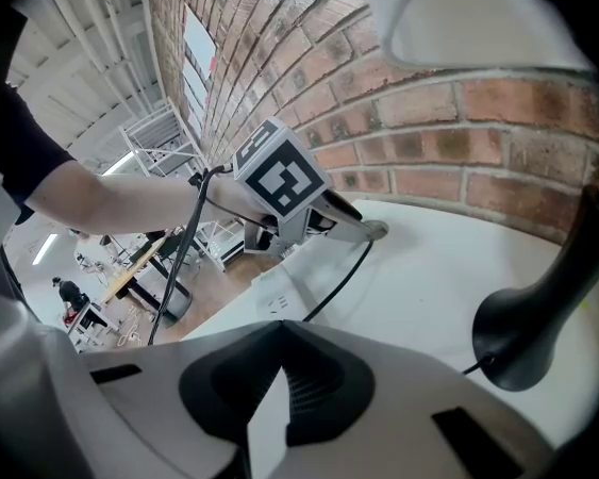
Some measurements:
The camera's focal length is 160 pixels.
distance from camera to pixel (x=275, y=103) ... 33.0 cm
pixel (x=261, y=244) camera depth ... 20.5 cm
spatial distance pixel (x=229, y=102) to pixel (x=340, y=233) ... 65.6 cm
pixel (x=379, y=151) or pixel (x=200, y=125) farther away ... pixel (x=200, y=125)
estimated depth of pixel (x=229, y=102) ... 46.1 cm
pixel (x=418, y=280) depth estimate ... 15.8 cm
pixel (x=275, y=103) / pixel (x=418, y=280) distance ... 46.8 cm
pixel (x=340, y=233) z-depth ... 20.1 cm
